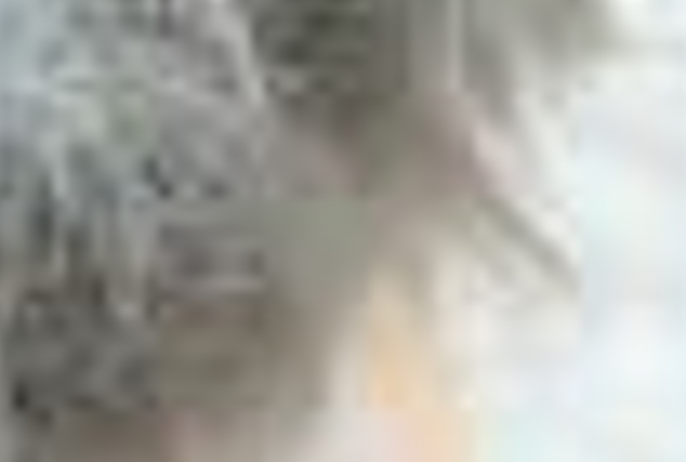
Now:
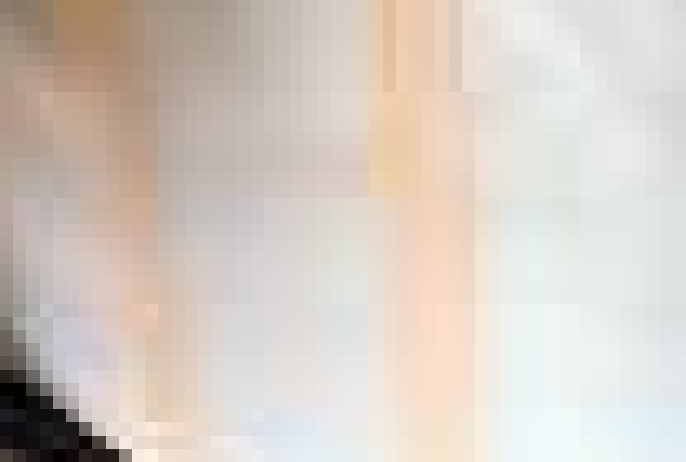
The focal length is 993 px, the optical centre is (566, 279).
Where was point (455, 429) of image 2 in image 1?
out of view
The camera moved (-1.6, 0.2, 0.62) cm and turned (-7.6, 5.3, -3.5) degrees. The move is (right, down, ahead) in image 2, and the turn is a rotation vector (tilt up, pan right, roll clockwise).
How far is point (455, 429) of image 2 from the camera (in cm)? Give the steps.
In image 1: out of view, so can't triangulate
Depth by eye ≈ 15.7 cm
